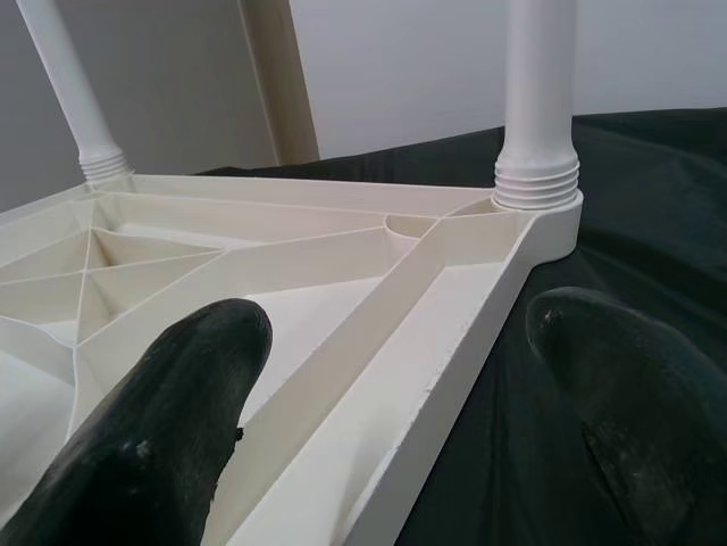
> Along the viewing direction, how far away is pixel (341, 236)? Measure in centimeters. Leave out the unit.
23.9
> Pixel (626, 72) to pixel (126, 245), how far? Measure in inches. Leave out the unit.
16.9
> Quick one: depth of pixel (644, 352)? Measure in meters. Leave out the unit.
0.069
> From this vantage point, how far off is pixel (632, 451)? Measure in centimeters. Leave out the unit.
7.1
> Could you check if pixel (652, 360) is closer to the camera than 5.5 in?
Yes
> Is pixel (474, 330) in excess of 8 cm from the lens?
Yes
